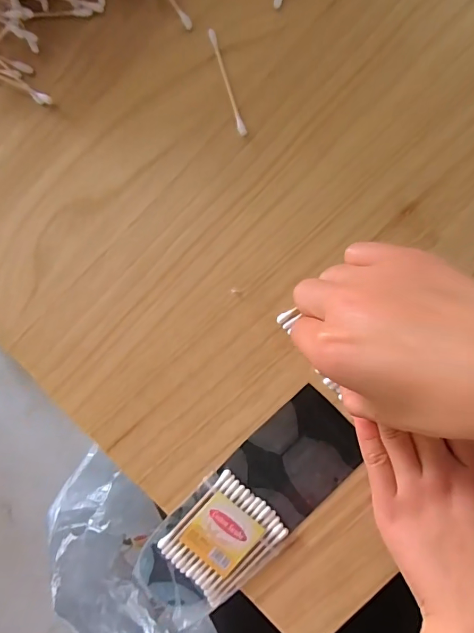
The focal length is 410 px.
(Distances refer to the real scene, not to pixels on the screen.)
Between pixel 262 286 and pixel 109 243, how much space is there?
10.7cm

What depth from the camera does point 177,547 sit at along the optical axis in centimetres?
27.2

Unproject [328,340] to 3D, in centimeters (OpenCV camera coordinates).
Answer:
(4.2, 1.1, 18.8)

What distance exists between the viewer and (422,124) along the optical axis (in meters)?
0.256

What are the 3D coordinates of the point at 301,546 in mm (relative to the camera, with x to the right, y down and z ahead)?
(42, 149, 266)

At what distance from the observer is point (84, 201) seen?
277mm

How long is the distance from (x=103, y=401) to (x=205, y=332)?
8.5 centimetres

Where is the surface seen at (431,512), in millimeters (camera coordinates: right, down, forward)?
(109, 109, 229)

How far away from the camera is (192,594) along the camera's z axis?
272mm

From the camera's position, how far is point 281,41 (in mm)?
263

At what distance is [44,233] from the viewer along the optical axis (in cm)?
28.0

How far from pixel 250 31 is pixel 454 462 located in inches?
11.53

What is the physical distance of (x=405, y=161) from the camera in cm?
25.7

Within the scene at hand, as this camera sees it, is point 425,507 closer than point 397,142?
Yes

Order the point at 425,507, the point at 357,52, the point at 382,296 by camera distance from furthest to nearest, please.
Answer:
the point at 357,52 → the point at 425,507 → the point at 382,296

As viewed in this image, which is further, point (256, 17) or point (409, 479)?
point (256, 17)

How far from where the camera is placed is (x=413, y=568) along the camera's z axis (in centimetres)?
22.6

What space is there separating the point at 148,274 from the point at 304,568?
0.718 ft

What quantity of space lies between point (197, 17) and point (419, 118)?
156 millimetres

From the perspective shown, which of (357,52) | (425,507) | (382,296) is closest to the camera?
(382,296)

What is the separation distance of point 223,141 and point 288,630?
322 millimetres

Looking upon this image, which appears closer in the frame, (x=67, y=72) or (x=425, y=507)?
(x=425, y=507)

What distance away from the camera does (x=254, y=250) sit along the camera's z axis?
0.882ft
